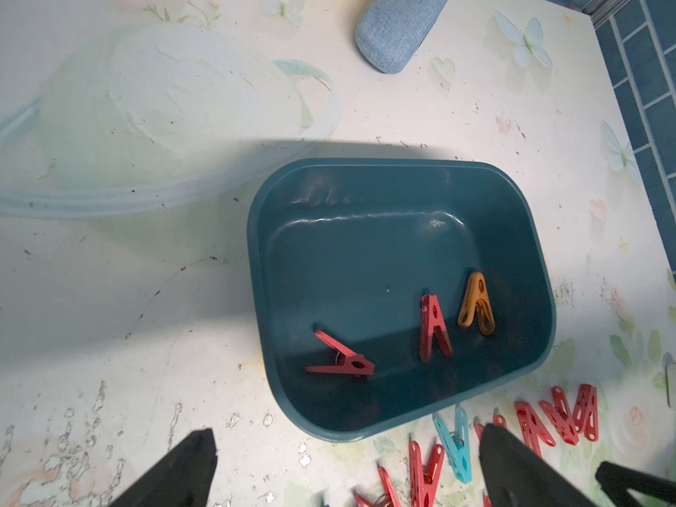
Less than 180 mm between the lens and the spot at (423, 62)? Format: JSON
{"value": false}
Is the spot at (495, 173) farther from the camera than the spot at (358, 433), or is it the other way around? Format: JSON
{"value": "spot at (495, 173)"}
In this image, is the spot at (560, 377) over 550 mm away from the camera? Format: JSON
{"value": false}
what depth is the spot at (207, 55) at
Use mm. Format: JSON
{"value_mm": 252}
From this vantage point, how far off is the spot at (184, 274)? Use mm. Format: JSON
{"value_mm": 209}
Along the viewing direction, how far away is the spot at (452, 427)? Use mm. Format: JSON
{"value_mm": 252}
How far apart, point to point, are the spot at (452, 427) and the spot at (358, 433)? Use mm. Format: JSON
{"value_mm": 143}
